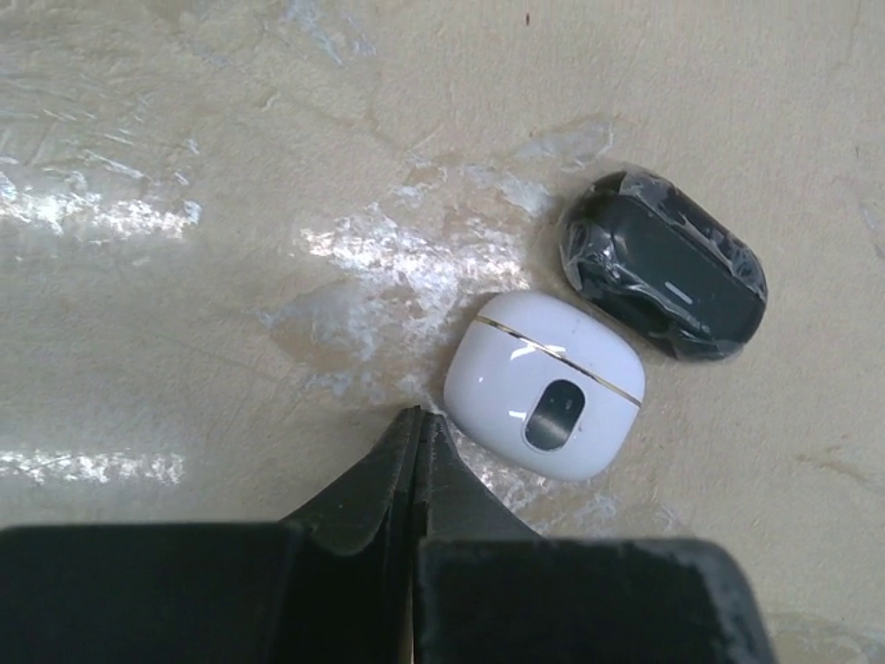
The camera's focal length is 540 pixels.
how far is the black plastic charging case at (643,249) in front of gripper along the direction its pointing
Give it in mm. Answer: Roughly 30 millimeters.
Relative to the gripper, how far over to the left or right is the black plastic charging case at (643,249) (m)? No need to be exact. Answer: Around 0.06 meters to the right.
